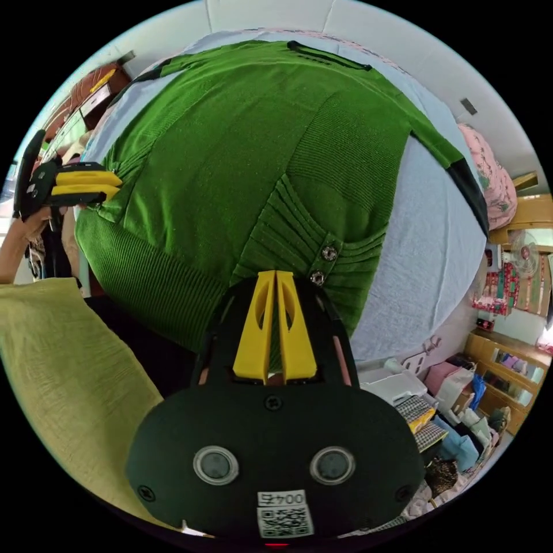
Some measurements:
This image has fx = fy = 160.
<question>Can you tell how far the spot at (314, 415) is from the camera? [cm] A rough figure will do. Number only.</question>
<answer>4</answer>
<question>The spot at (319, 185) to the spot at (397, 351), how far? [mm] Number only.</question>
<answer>284</answer>
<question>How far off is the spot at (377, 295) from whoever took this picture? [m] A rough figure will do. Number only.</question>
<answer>0.20</answer>
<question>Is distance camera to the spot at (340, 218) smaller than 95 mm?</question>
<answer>No.</answer>
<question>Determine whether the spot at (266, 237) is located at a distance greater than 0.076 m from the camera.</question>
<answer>Yes.</answer>
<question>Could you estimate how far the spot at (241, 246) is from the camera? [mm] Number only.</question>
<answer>180</answer>
